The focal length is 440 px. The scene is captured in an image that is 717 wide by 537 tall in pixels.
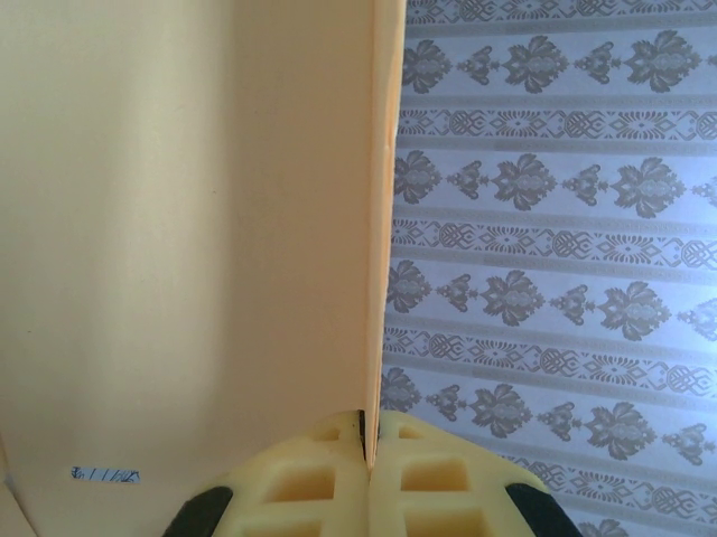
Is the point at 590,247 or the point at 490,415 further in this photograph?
the point at 490,415

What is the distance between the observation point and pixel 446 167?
0.552 meters

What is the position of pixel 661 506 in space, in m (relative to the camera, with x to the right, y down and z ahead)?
(0.343, 0.272, 0.495)

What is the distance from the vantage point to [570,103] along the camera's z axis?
512 mm

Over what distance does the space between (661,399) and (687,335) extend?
7.9cm

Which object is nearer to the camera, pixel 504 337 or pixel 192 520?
pixel 192 520

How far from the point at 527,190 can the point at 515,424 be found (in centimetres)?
28.7

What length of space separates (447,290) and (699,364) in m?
0.289

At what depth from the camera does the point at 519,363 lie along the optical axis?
53.4 centimetres

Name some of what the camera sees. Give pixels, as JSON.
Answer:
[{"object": "upright box panel", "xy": [202, 225]}]

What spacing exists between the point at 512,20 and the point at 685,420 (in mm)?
508

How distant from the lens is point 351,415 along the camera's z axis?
0.087 m

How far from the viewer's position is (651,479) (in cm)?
49.7

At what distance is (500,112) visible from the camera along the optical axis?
0.533 meters

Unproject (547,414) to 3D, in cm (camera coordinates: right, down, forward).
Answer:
(22.5, 17.7, 52.6)

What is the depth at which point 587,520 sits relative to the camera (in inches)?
20.33

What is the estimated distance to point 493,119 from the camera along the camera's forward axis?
535mm
